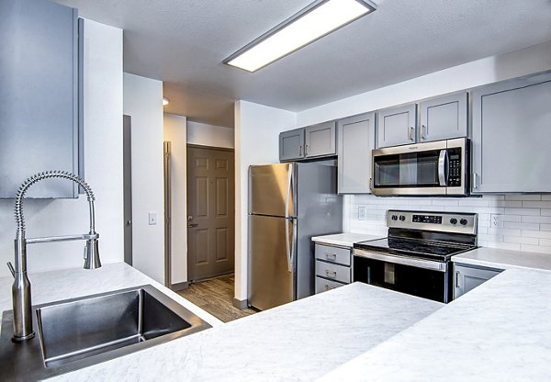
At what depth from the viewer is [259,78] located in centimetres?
287

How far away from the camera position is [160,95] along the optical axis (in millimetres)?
2898

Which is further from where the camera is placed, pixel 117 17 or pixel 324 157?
pixel 324 157

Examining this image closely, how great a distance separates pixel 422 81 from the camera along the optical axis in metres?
2.82

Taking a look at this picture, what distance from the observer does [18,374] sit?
0.76 m

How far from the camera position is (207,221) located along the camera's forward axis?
4777 mm

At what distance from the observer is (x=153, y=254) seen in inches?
111

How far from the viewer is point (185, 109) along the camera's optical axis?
395cm

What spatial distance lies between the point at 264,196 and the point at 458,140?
6.12ft

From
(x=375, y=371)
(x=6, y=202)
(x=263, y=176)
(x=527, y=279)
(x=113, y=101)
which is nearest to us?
(x=375, y=371)

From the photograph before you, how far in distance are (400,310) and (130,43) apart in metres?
2.31

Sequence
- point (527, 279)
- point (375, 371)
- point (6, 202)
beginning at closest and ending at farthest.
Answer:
point (375, 371) < point (527, 279) < point (6, 202)

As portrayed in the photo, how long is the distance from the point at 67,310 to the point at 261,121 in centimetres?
292

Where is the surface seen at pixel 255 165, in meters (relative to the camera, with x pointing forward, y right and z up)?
(3.51, -0.22, 0.28)

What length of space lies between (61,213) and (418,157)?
98.2 inches

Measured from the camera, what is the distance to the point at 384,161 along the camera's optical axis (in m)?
2.78

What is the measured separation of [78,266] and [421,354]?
1814 mm

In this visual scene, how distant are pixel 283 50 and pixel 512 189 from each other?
5.93ft

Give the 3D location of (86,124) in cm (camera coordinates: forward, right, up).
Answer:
(181, -109, 38)

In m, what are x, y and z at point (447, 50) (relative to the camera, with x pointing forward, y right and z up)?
(2.30, 1.26, 1.03)

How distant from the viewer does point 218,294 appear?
410 centimetres

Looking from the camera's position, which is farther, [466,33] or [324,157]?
[324,157]

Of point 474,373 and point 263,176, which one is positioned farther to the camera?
point 263,176
